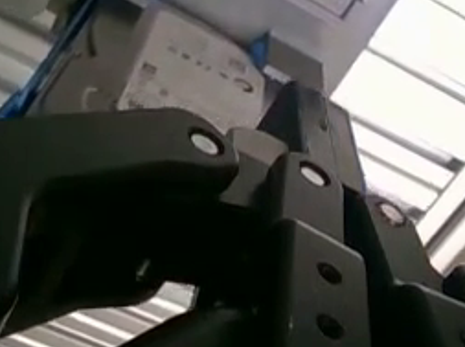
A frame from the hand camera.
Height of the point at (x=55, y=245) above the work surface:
273 millimeters
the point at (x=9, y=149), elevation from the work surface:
270 millimeters
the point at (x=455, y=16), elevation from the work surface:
0 millimeters
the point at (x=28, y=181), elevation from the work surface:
275 millimeters
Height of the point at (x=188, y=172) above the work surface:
259 millimeters
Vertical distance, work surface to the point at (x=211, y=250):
259 millimeters
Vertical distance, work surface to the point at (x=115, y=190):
267 millimeters
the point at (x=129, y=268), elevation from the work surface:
265 millimeters
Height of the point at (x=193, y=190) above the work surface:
259 millimeters
